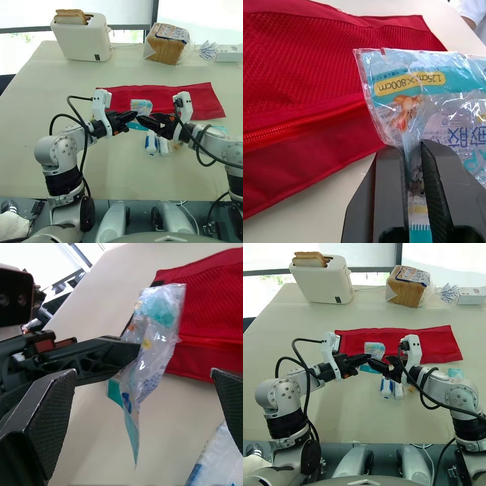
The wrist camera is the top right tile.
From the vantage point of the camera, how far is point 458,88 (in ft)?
0.399

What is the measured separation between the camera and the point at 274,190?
157 mm

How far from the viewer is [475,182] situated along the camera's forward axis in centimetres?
6.6

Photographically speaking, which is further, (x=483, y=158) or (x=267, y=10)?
(x=267, y=10)

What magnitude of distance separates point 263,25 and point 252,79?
0.065 m

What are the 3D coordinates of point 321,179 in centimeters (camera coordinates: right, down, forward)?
(-3.0, 4.1, 18.1)

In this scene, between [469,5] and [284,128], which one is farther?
[469,5]

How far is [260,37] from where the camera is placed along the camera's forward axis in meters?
0.212

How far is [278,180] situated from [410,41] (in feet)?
0.970

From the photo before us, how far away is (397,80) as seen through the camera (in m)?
0.109

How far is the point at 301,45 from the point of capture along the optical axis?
0.235 m

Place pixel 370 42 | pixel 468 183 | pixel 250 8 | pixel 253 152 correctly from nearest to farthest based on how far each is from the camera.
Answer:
pixel 468 183, pixel 253 152, pixel 250 8, pixel 370 42

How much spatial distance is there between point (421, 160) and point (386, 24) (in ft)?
1.020

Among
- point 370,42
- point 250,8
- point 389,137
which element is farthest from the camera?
point 370,42

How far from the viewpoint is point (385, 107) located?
108mm

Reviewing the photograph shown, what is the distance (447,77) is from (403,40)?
26.9 cm

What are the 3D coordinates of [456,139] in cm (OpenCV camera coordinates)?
(4.3, 0.8, 11.5)

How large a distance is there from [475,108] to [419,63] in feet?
0.121

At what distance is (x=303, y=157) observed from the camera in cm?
17.6

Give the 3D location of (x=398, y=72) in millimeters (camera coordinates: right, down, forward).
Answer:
(15, -21, 109)

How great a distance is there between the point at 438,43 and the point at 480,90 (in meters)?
0.344

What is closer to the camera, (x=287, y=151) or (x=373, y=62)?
(x=373, y=62)

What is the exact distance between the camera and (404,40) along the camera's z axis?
0.372 metres
